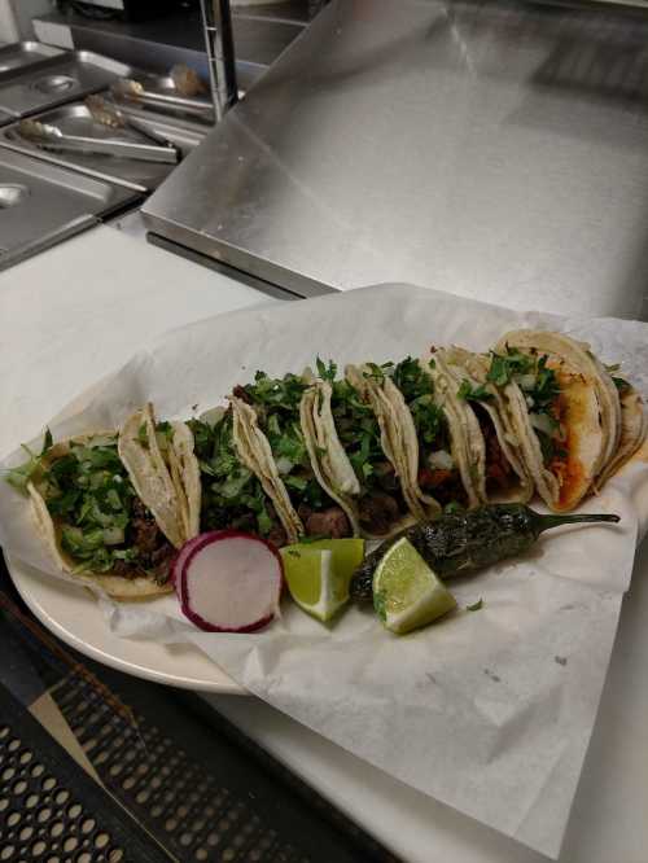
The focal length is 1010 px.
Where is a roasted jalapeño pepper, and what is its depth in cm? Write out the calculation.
Pixel: (469, 540)
Endpoints: (355, 572), (617, 517)
Size in pixels = √((617 - 355)² + (572 - 517)²) = 268 px
Actual size ≈ 12.1 cm
Depth = focal length × actual size / size in pixels = 1010 × 12.1 / 268 = 45.6 cm
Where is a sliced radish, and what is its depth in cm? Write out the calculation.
Pixel: (230, 581)
Endpoints: (175, 563), (279, 599)
Size in pixels = √((279 - 175)² + (599 - 563)²) = 110 px
Actual size ≈ 4.9 cm
Depth = focal length × actual size / size in pixels = 1010 × 4.9 / 110 = 45.0 cm
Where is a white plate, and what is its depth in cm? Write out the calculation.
Pixel: (109, 647)
Endpoints: (8, 569), (244, 693)
Size in pixels = √((244 - 8)² + (693 - 569)²) = 267 px
Actual size ≈ 11.3 cm
Depth = focal length × actual size / size in pixels = 1010 × 11.3 / 267 = 42.7 cm
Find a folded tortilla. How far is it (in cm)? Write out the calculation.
Pixel: (573, 415)
Endpoints: (554, 333), (578, 503)
Size in pixels = √((578 - 554)² + (503 - 333)²) = 172 px
Actual size ≈ 8.5 cm
Depth = focal length × actual size / size in pixels = 1010 × 8.5 / 172 = 49.9 cm
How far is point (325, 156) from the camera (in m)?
0.73
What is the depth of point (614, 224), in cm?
62.7
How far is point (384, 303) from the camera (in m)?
0.59
